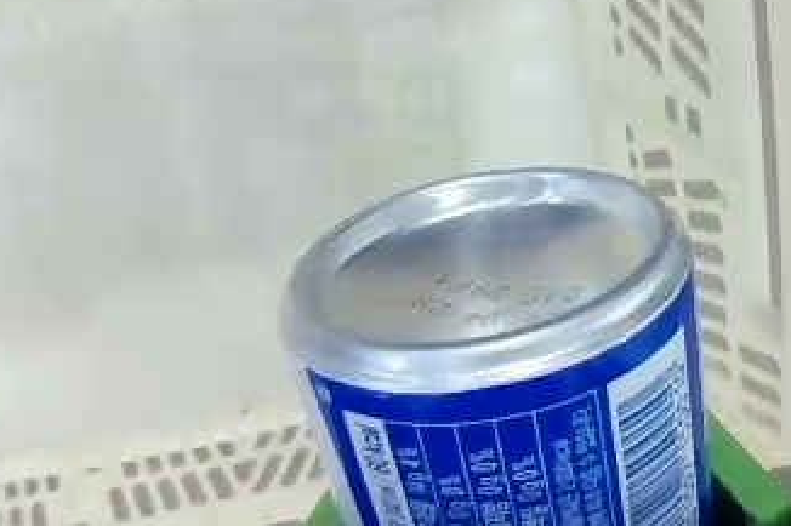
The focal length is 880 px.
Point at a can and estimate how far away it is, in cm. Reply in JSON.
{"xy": [510, 425], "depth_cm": 9.2}
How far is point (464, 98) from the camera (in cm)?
36.9
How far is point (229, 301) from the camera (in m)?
0.370
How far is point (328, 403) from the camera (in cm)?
9.8
